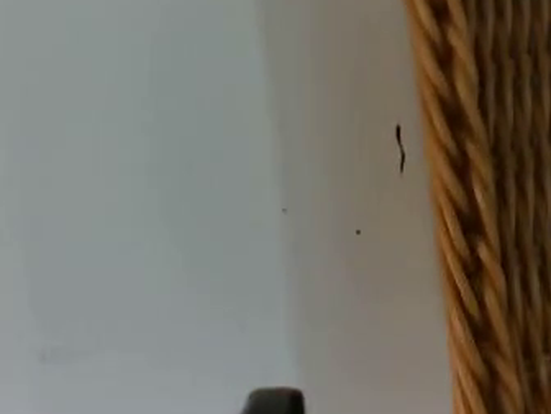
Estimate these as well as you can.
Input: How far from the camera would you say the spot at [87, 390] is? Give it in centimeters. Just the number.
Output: 26.3
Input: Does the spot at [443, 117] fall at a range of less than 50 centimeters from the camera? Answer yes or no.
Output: Yes.
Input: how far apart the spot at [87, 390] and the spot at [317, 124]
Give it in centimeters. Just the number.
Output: 9.3
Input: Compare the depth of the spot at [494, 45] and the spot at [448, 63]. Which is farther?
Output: spot at [494, 45]
